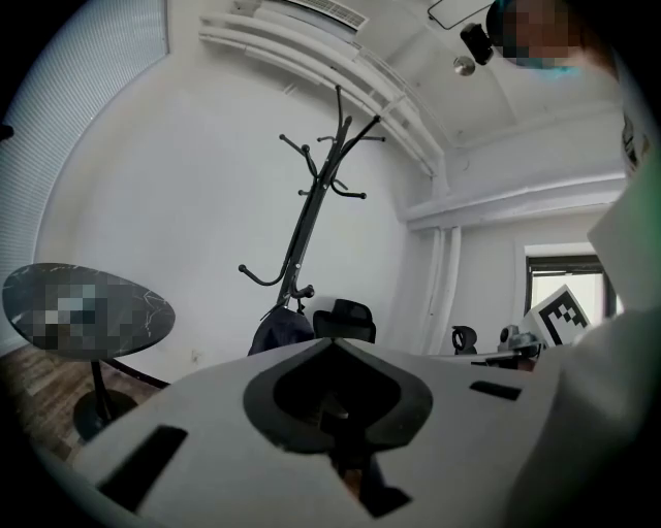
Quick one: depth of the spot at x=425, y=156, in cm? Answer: 148 cm
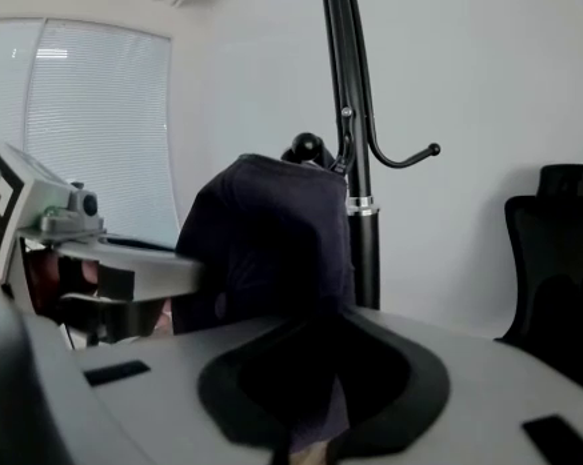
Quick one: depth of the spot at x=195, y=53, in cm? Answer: 133 cm
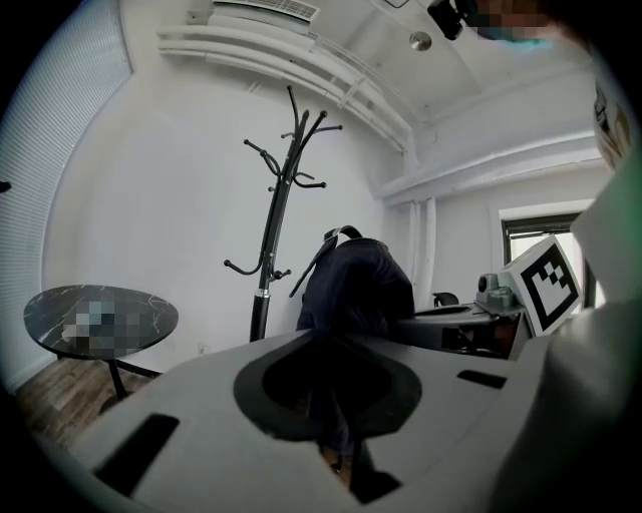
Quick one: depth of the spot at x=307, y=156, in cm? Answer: 122 cm
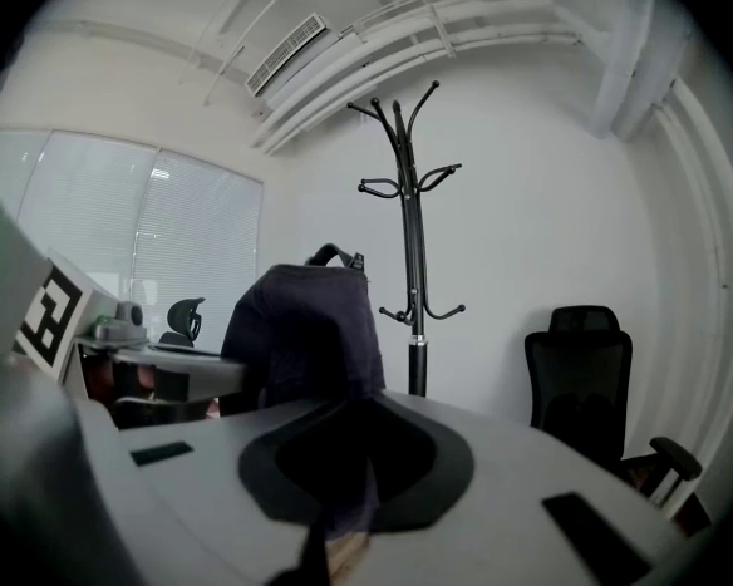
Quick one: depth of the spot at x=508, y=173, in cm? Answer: 81 cm
